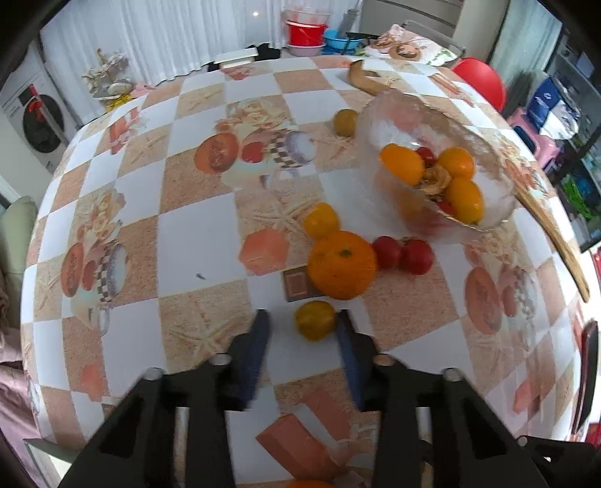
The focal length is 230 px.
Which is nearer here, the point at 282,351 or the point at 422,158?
the point at 282,351

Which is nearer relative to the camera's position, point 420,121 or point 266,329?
point 266,329

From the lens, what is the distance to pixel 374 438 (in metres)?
0.101

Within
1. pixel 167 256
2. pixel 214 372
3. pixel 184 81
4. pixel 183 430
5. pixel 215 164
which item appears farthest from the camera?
pixel 184 81

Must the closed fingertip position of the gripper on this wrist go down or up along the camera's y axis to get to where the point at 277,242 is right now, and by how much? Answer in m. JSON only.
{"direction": "up", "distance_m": 0.044}

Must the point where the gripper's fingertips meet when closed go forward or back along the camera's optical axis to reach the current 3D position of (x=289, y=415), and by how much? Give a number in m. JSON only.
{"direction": "back", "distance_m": 0.023}

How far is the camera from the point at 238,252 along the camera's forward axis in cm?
14.2

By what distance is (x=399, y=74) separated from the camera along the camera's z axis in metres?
0.250

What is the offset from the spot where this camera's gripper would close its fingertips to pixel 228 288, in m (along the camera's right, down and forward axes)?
(-0.045, -0.016, 0.003)

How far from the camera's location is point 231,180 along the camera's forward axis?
0.537 feet

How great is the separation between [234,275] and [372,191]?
11.3cm

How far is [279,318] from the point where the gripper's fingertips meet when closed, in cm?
1.3

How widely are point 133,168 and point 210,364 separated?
20.8cm

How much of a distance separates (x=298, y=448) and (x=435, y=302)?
12.4 cm

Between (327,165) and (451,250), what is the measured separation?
115 millimetres

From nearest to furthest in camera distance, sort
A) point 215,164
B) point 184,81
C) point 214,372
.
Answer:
point 214,372, point 215,164, point 184,81

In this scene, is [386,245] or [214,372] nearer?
[214,372]

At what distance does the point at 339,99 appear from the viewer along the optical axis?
21.1cm

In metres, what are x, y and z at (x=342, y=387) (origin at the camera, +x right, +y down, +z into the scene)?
(0.022, 0.074, 0.114)

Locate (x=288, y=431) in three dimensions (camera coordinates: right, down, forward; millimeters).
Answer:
(-8, 98, 103)

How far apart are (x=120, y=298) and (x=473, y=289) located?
25.7 centimetres

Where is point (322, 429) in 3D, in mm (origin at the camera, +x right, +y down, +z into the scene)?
(11, 98, 104)

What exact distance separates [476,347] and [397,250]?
95 mm

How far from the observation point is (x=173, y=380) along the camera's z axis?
0.221ft

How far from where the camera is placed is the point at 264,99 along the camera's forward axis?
20.7 cm

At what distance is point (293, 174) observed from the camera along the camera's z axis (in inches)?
6.54

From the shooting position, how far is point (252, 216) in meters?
0.152
